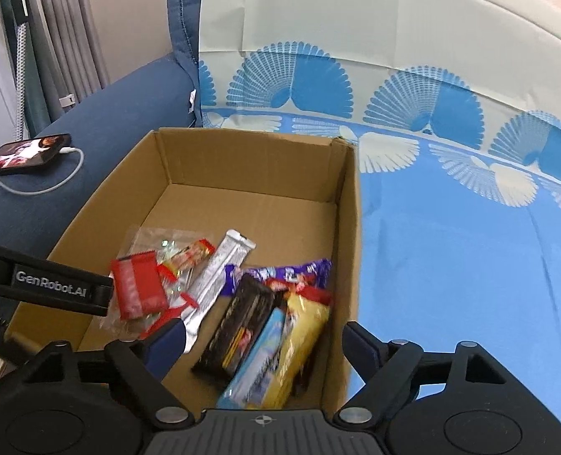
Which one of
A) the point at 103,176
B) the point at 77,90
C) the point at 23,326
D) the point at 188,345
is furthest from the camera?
the point at 77,90

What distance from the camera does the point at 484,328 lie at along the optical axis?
1.071 feet

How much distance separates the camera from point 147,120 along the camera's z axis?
493 millimetres

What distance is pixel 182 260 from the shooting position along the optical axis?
34.7 centimetres

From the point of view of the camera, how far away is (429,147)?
600 mm

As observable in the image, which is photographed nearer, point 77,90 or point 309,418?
point 309,418

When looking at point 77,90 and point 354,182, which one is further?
point 77,90

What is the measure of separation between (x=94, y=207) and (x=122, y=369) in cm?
30.0

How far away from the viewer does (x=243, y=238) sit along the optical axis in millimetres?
393

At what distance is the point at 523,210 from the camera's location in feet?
1.566

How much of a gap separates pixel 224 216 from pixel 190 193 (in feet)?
0.259

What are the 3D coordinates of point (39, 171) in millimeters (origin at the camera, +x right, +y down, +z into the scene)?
(-306, -80, 307)

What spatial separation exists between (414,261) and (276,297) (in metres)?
0.219

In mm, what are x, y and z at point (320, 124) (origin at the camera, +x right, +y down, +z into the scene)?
(87, -225, 650)

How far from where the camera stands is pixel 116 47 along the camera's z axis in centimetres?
82.3

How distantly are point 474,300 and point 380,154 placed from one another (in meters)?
0.340

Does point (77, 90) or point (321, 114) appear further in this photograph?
point (77, 90)

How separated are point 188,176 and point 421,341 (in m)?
0.403

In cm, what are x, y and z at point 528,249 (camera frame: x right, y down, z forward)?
(42.8, 2.8, 41.0)

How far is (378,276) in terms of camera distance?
392 mm

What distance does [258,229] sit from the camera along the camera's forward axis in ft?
1.364

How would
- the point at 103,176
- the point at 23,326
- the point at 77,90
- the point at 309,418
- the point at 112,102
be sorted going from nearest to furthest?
1. the point at 309,418
2. the point at 23,326
3. the point at 103,176
4. the point at 112,102
5. the point at 77,90

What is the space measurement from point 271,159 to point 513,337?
0.415 m
